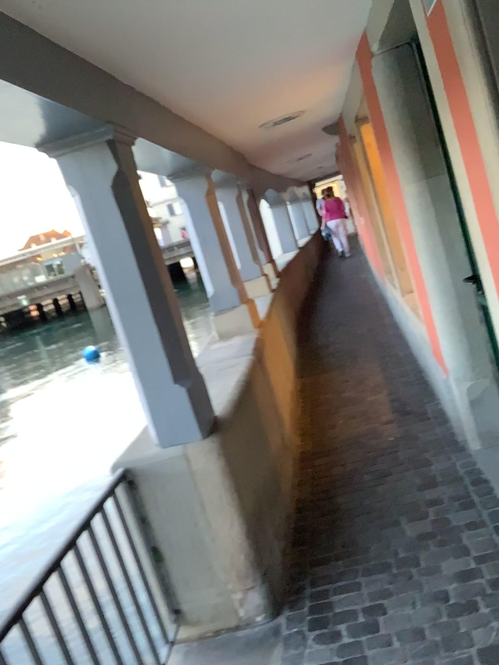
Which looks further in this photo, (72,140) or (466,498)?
(466,498)

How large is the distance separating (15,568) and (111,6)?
144 cm

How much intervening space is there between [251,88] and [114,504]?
2198 mm

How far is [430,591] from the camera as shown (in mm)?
2414

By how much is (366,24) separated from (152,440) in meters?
1.90

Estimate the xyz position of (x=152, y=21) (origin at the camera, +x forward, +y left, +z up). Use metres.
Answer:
(1.96, 0.28, 0.89)

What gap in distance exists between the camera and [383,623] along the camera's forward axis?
2324mm

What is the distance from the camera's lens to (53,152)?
7.49ft

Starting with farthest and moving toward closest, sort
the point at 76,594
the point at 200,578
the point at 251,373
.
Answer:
the point at 251,373
the point at 200,578
the point at 76,594

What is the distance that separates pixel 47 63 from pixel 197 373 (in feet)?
4.12

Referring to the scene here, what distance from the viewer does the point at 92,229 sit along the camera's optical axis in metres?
2.41

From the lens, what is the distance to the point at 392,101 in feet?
10.3

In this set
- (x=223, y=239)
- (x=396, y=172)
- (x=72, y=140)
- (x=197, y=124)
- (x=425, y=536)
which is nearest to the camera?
(x=72, y=140)

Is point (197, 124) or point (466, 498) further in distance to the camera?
point (197, 124)

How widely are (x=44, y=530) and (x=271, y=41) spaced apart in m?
1.93

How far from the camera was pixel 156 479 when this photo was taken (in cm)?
253

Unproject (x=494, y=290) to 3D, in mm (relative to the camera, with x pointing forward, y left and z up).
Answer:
(1883, -675, 115)

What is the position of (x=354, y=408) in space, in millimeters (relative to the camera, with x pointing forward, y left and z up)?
(4595, -707, -515)

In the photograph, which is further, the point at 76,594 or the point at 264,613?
the point at 264,613

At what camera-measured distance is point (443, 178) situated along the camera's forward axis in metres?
3.05

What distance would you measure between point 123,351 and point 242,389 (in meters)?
0.85

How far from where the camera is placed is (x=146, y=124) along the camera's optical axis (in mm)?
2933

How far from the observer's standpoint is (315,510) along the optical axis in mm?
3307
